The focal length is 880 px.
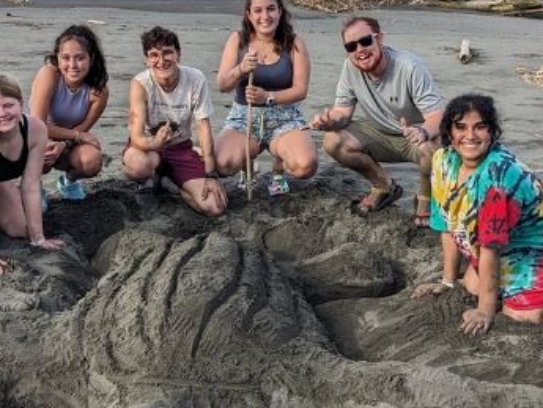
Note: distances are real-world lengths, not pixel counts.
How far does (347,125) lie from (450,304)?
1.50 metres

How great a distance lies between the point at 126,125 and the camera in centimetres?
637

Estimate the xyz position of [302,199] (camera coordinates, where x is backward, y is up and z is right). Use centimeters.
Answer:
(-487, 3, 17)

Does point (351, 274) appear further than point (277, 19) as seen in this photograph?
No

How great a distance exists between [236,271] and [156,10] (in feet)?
33.1

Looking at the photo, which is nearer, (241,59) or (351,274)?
(351,274)

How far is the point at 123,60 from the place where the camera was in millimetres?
8489

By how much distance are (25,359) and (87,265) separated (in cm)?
97

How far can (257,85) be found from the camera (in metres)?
4.98

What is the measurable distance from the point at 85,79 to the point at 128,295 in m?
1.75

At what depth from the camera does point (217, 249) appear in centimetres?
344

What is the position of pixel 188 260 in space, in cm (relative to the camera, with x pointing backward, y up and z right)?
(-335, -22, -32)

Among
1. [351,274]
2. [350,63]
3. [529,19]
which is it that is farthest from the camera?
[529,19]

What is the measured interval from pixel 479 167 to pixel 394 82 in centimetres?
143

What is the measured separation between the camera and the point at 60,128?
4600 millimetres

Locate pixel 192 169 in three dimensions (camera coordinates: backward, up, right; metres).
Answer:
(-4.77, 0.19, -0.43)

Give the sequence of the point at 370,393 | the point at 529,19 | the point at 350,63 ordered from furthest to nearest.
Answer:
the point at 529,19, the point at 350,63, the point at 370,393

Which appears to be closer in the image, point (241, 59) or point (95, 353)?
point (95, 353)

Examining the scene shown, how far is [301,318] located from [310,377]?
352 millimetres

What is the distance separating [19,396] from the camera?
119 inches

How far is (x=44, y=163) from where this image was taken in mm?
4530

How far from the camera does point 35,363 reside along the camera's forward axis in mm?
3113

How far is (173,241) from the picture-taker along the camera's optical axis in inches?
142
